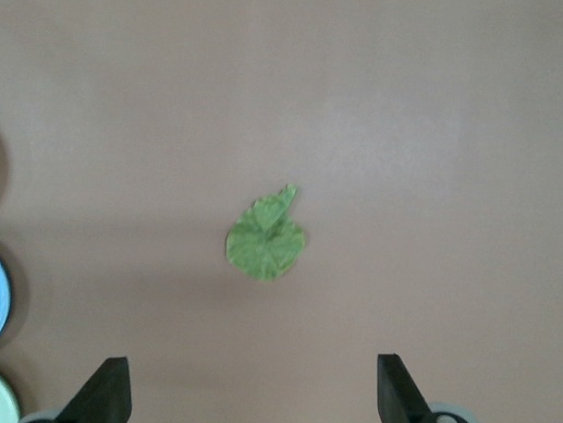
Estimate the real-world distance between the spot at x=258, y=1 and the spot at x=317, y=222. No need to be exact. 327 millimeters
What's the length of the vector from the spot at x=475, y=315 to the spot at x=76, y=194? No need to be exact. 620 millimeters
The spot at x=317, y=222 is how far from the camera? No need to be exact. 618 millimeters
Give me the depth of the spot at x=258, y=1. No need to be exact. 593 millimeters
What is the Euclidean distance between the spot at x=112, y=264 and the spot at x=164, y=397? No need to be exact. 221 millimeters
